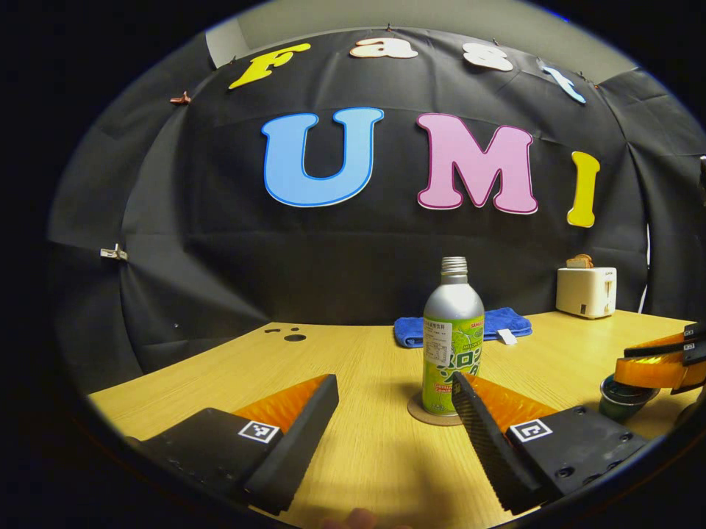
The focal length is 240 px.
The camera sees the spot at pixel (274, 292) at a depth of 618 millimeters.
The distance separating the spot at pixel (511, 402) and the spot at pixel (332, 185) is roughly 574 millimeters.
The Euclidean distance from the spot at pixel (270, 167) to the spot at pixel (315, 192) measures 166 millimeters.
